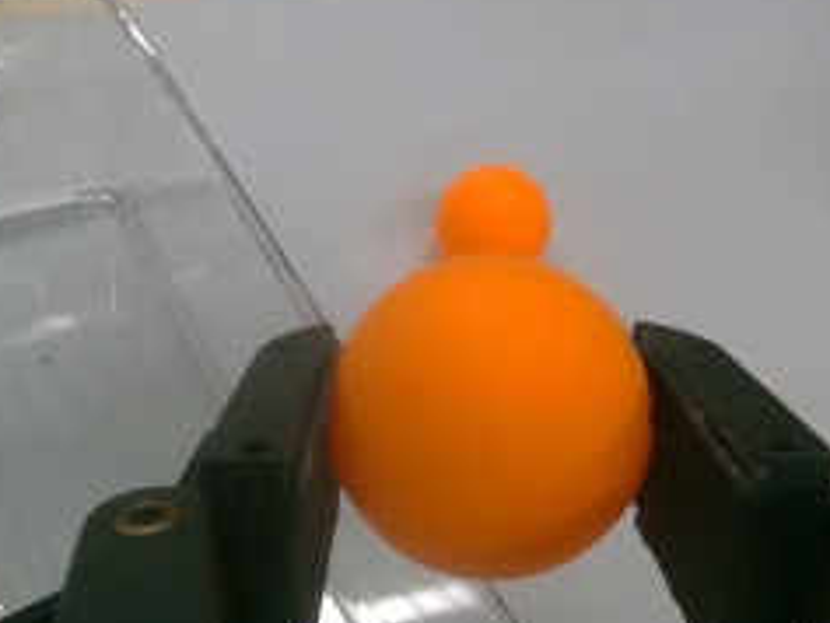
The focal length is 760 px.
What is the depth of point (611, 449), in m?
0.074
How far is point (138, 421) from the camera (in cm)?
21.0
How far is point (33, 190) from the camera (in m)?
0.252
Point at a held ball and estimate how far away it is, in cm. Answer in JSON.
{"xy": [492, 421], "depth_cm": 7.2}
